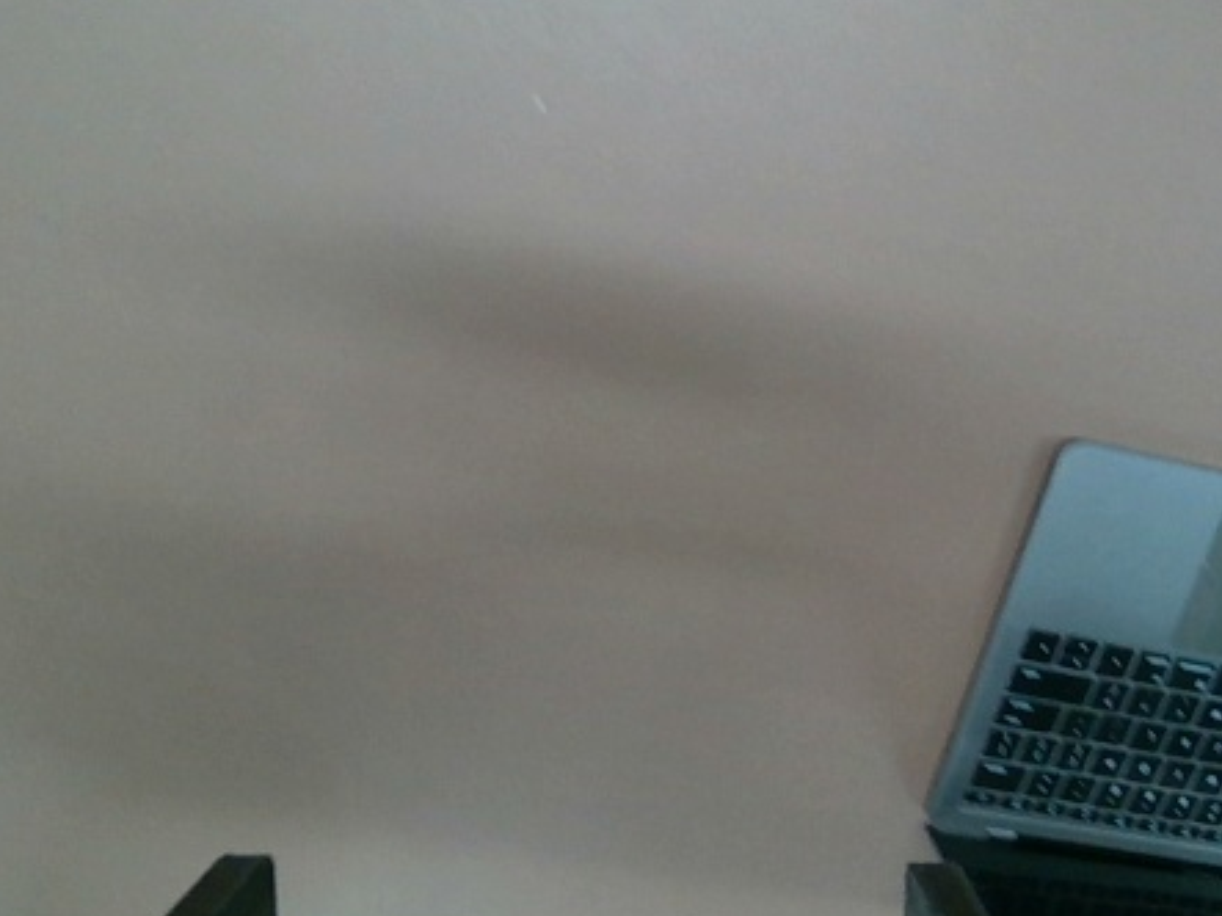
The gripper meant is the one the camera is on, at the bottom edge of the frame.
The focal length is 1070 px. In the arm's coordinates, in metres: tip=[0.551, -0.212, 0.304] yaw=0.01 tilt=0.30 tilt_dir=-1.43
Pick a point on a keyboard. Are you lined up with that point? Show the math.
Keyboard: pixel (1110, 735)
Where the gripper would land: (605, 349)
Offset right in the picture ≈ 0.240 m
Offset up in the picture ≈ -0.198 m
Picture right, in the arm's axes = (cos(yaw), sin(yaw)) = (cos(0.01), sin(0.01)) = (1.000, 0.010)
Picture up, in the arm's axes = (-sin(yaw), cos(yaw)) = (-0.010, 1.000)
Move = offset right × picture right + offset up × picture up = 0.240 × (1.000, 0.010) + (-0.198) × (-0.010, 1.000) = (0.242, -0.196) m
Target = tip + move = (0.551, -0.212) + (0.242, -0.196) = (0.793, -0.408) m
Distance to move = √(0.242² + (-0.196)²) = 0.311 m
Lined up (within 0.02 m)? 0.311 ≥ 0.02, so no
